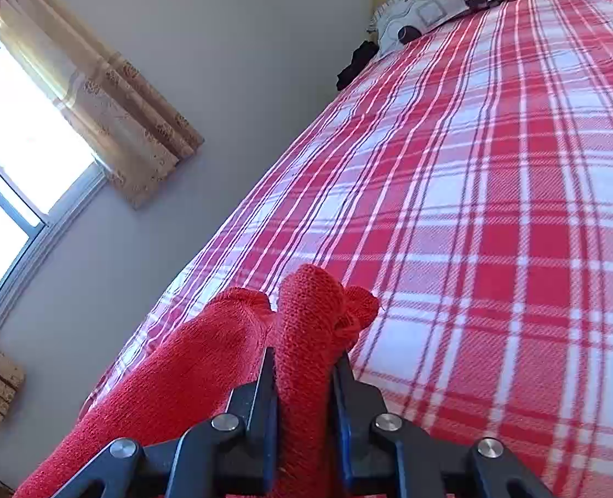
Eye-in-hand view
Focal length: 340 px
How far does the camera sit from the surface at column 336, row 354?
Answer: 0.108 meters
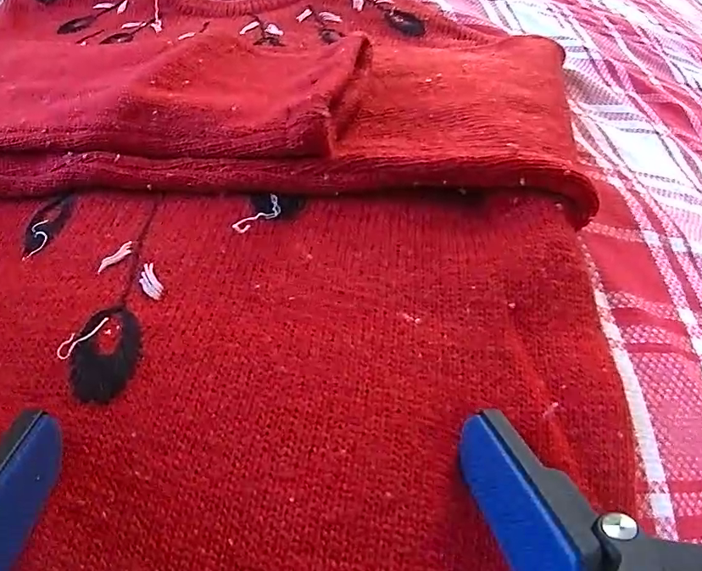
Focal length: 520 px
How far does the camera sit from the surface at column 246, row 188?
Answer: 0.173 meters
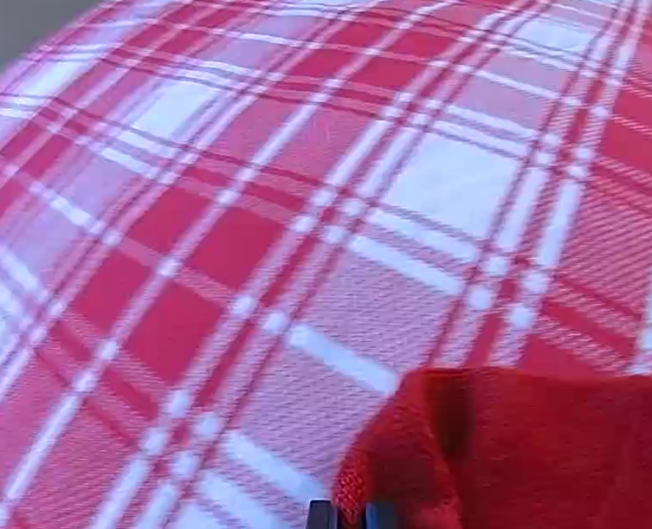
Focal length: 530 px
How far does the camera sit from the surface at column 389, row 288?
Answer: 0.170 meters
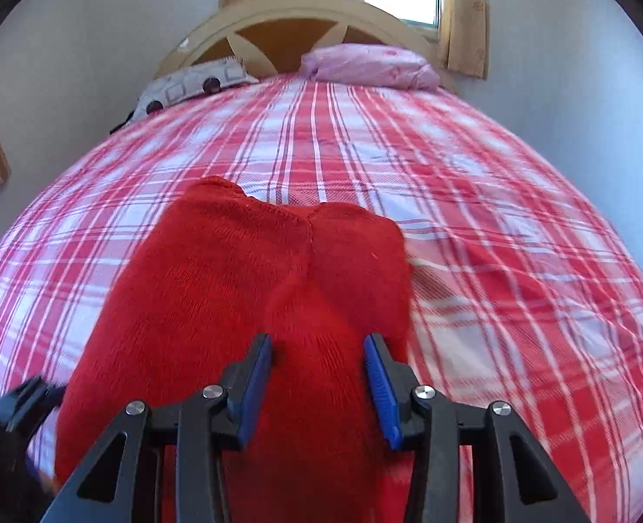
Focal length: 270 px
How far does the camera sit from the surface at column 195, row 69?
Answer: 0.897 meters
